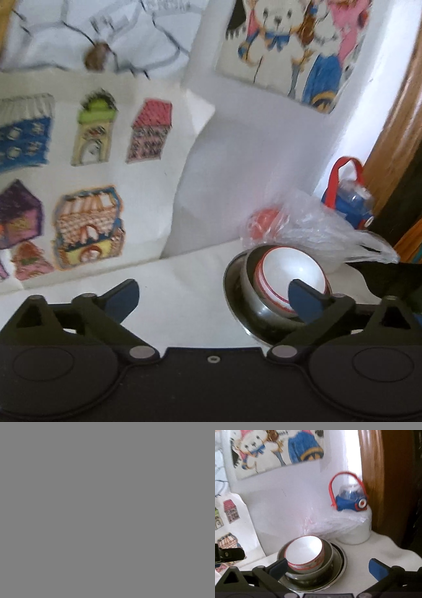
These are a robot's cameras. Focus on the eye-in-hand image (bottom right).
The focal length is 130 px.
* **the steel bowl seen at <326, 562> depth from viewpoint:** 23.9 centimeters
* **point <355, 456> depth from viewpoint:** 36.6 centimeters
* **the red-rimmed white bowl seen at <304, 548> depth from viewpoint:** 26.6 centimeters
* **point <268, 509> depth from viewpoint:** 33.5 centimeters
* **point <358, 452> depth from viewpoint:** 34.7 centimeters
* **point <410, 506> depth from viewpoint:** 42.6 centimeters
